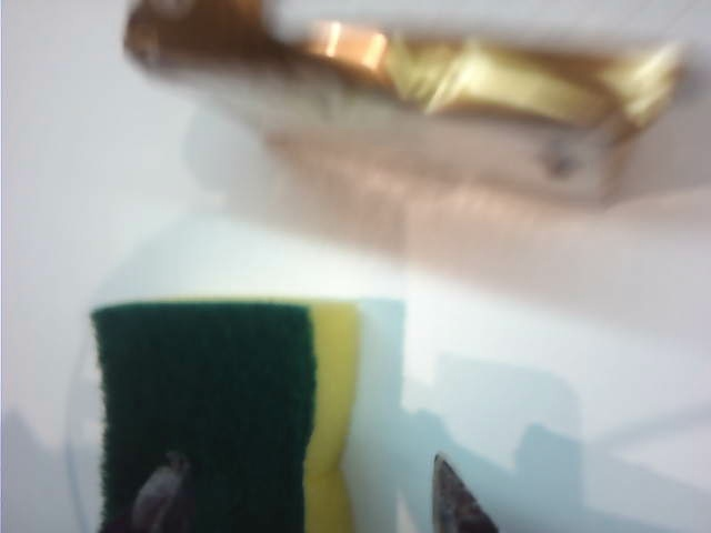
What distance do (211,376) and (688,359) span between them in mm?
108

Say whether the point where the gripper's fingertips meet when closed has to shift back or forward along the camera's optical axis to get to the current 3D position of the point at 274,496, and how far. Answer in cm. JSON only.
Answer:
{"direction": "forward", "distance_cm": 2.4}

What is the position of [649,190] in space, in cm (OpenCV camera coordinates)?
(6.2, -1.6, 11.0)

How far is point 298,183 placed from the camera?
0.492ft

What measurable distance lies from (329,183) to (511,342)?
2.61 inches

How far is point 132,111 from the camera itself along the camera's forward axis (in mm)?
182

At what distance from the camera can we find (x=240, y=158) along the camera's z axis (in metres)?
0.160

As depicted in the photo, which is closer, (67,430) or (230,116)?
(230,116)

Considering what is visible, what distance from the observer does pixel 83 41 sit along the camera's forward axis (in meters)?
0.194

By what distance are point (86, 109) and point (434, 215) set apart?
146mm

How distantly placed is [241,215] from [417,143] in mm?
75

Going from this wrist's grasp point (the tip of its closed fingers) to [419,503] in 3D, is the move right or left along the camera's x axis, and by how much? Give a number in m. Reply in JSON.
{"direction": "right", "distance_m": 0.024}

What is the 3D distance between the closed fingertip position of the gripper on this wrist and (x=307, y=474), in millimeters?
26

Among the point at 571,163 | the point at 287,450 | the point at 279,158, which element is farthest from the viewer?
the point at 279,158

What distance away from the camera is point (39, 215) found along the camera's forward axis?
20.4 centimetres

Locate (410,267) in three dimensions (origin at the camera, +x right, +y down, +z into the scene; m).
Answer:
(0.013, 0.001, 0.134)

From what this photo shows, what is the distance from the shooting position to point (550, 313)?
119mm

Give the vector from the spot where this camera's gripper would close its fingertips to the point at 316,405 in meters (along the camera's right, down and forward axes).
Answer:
(-0.002, -0.004, 0.023)

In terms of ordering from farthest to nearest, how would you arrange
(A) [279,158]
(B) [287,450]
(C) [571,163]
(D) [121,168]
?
(D) [121,168]
(A) [279,158]
(B) [287,450]
(C) [571,163]

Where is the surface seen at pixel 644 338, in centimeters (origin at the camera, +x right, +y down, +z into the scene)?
(6.1, 1.6, 11.0)

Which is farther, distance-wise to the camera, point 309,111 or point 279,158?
point 279,158

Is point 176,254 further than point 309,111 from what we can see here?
Yes

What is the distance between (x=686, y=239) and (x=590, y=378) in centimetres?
3.6

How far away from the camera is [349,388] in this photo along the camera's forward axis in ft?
0.447

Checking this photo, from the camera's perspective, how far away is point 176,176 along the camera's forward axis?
0.563ft

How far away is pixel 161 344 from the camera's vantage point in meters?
0.133
